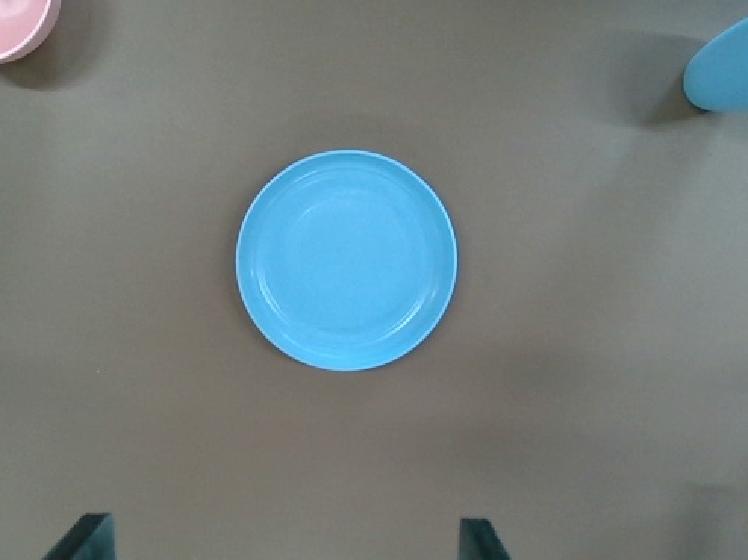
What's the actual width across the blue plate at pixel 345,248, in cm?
20.0
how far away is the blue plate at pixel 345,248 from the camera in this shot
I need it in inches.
21.3
